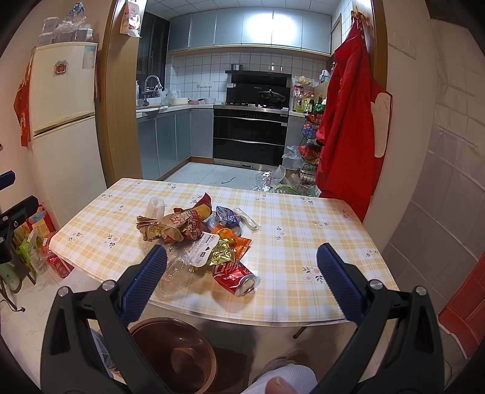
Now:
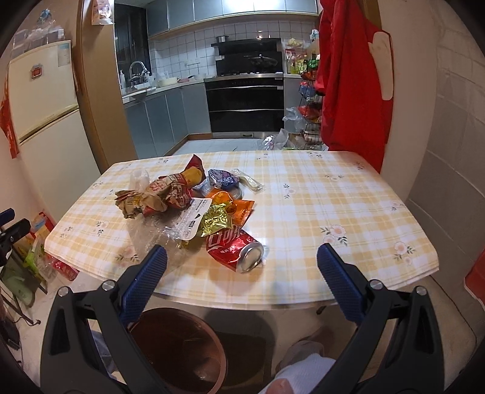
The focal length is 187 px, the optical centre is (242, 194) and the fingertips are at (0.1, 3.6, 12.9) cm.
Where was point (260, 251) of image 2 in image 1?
[253, 281]
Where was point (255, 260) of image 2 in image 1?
[249, 288]
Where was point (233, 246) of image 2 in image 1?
[232, 275]
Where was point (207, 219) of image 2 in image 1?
[215, 252]
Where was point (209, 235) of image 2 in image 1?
[215, 264]
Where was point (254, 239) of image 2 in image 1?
[249, 271]
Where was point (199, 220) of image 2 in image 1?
[209, 252]
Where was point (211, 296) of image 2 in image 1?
[212, 311]
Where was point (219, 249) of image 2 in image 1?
[222, 276]
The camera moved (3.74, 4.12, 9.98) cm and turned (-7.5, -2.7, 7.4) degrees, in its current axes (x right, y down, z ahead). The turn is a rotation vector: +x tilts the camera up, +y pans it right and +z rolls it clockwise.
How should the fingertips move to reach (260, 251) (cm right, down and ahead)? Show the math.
Same point in image 1: (253, 281)
Lens distortion: too large to triangulate
Depth ≈ 32.6 cm
Right of the camera ≈ 3.1 cm
Down from the camera ≈ 10.3 cm
Offset = (right, down, depth) - fingertips = (3.1, 10.3, 32.6) - (0.1, 3.6, 12.9) = (3.0, 6.7, 19.7) cm
Would closing now pinch that exact spot? no
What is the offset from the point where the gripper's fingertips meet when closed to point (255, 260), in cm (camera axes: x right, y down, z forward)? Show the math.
Same point in image 1: (249, 288)
Lens distortion: too large to triangulate
Depth ≈ 32.7 cm
Right of the camera ≈ 2.4 cm
Down from the camera ≈ 12.1 cm
Offset = (right, down, depth) - fingertips = (2.4, 12.1, 32.7) - (0.1, 3.6, 12.9) = (2.3, 8.5, 19.8) cm
Would closing now pinch that exact spot? no
